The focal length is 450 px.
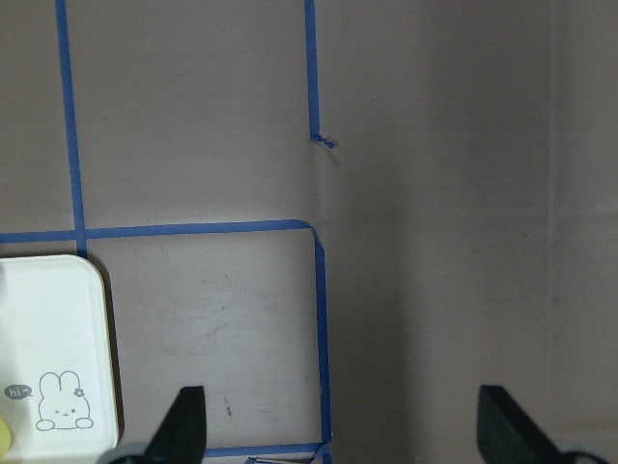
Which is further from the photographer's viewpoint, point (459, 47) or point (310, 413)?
point (310, 413)

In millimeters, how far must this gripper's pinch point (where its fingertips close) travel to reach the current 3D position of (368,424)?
352

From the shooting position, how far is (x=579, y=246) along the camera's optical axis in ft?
1.523

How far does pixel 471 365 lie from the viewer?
473mm

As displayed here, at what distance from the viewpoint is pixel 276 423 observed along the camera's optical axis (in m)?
0.474

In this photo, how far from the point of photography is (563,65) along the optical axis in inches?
17.57

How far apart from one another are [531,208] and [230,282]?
0.318 m

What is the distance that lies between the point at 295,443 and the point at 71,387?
0.789ft

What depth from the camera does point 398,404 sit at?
18.71 inches

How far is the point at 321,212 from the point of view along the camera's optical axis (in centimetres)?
45.4

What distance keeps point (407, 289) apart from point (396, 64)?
0.226 meters

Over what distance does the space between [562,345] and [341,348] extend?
23.5 cm

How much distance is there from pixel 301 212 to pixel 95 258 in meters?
0.214

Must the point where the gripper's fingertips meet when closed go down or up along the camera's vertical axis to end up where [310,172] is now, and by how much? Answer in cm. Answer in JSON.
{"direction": "up", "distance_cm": 11.9}

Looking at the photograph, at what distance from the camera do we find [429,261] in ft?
1.514

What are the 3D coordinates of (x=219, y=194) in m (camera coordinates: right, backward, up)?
(-0.092, -0.450, 0.039)

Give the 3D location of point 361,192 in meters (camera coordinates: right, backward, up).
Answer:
(0.051, -0.453, 0.042)

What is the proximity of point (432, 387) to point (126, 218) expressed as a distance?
0.361 m

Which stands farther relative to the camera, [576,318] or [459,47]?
[576,318]

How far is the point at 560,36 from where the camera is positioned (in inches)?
17.47

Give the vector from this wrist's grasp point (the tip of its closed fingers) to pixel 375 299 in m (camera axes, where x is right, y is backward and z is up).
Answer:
(0.054, -0.304, -0.010)

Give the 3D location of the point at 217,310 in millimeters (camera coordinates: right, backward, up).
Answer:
(-96, -461, -79)

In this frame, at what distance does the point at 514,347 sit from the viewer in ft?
1.550

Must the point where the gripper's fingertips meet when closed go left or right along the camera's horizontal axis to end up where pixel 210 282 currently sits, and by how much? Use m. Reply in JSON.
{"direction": "left", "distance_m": 0.116}

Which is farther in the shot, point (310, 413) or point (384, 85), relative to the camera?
point (310, 413)
